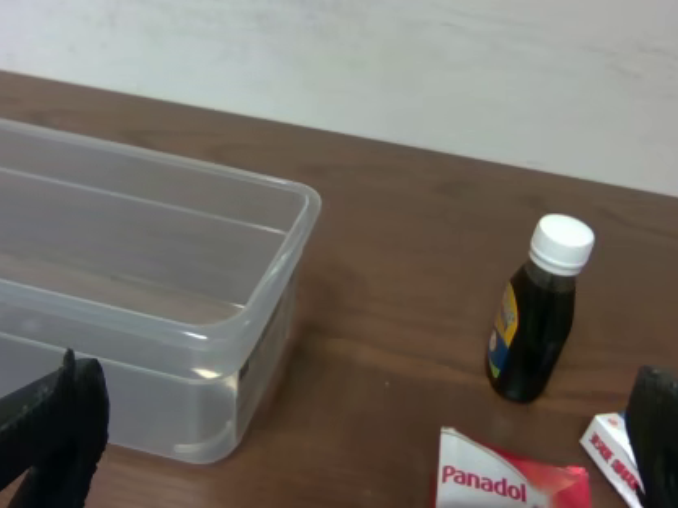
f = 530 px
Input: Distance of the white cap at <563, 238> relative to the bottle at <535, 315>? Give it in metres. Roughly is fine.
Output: 0.05 metres.
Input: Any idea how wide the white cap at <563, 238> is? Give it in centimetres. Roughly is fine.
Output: 3 centimetres.
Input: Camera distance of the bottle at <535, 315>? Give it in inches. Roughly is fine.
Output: 11 inches.
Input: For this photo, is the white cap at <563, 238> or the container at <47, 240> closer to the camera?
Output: The white cap.
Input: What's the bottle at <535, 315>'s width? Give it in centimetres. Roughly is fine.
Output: 4 centimetres.
